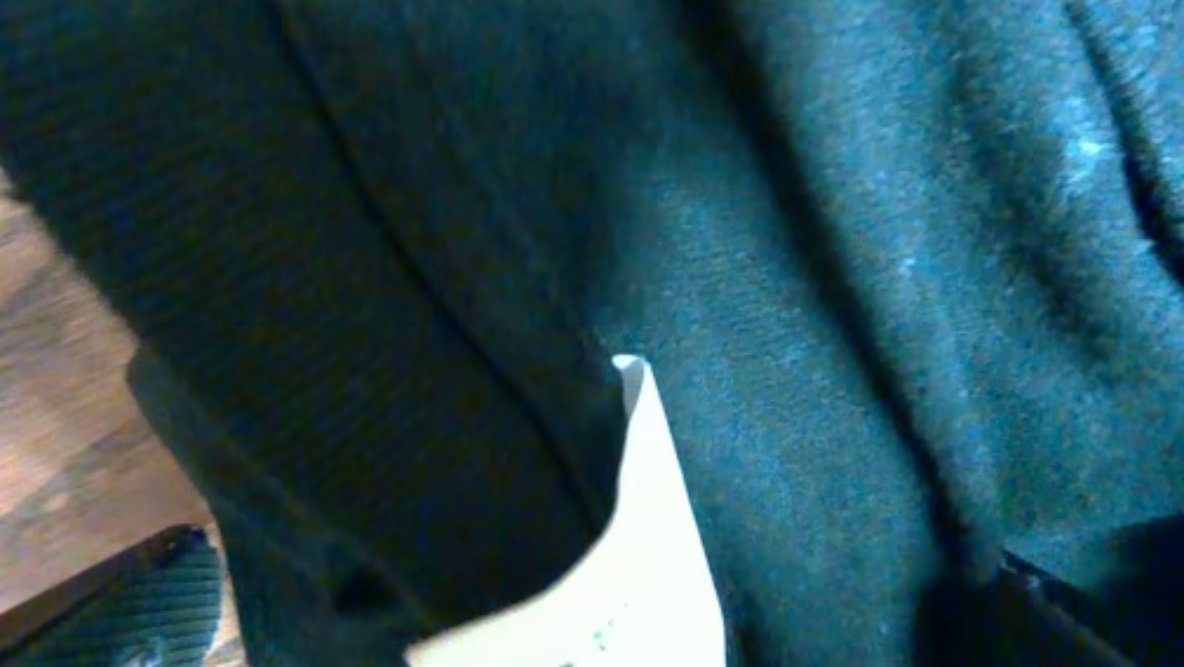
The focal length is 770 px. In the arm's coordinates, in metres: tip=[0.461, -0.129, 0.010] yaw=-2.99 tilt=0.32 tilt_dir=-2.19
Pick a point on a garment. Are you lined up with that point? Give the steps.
Garment: at (851, 142)
Going straight down, the gripper lands at: (557, 516)
Gap right in the picture ≈ 0.041 m
Gap up in the picture ≈ 0.052 m
Picture right, in the arm's axes = (cos(yaw), sin(yaw)) = (cos(-2.99), sin(-2.99)) = (-0.989, -0.151)
Picture up, in the arm's axes = (-sin(yaw), cos(yaw)) = (0.151, -0.989)
Move = gap right × picture right + gap up × picture up = 0.041 × (-0.989, -0.151) + 0.052 × (0.151, -0.989) = (-0.033, -0.058) m
Target = tip + move = (0.461, -0.129) + (-0.033, -0.058) = (0.428, -0.187) m
Distance to move = √((-0.033)² + (-0.058)²) = 0.067 m
Lined up (within 0.02 m)? 0.067 ≥ 0.02, so no
